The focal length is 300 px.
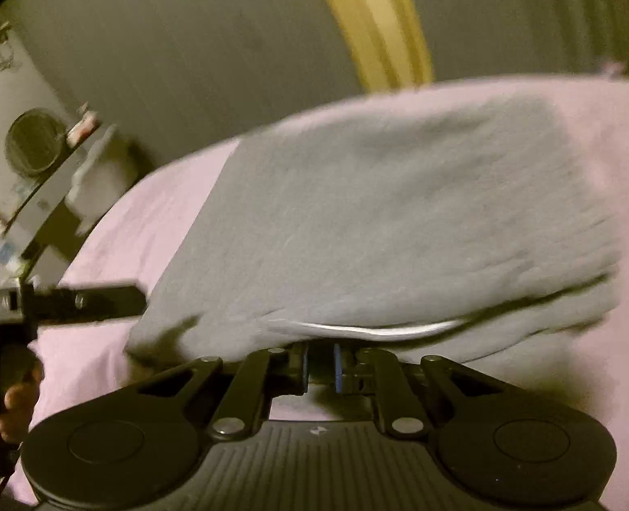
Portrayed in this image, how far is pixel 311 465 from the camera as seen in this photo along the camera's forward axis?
4.4cm

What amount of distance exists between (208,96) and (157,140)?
470 millimetres

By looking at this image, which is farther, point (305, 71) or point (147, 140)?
point (147, 140)

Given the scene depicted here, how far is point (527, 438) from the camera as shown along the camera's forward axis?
0.040 meters

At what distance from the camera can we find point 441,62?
2.623 feet

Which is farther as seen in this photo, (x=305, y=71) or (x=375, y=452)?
(x=305, y=71)

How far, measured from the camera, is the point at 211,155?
0.525 meters

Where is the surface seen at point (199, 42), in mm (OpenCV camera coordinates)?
(-449, -830, 891)

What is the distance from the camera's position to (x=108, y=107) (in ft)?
4.005

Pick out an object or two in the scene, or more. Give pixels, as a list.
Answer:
- cluttered shelf (38, 185)
- grey knitted pants (395, 218)

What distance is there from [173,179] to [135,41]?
1.012 meters

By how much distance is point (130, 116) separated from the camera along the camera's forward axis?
125.2cm

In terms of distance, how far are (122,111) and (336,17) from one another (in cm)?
118.7

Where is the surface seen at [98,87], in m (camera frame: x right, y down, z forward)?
(-1.166, -0.921, 1.122)

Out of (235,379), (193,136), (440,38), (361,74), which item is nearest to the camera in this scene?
(235,379)

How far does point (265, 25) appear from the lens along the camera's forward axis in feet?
2.675

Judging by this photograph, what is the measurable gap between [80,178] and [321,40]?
45.49 inches

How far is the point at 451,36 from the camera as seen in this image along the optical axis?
713mm
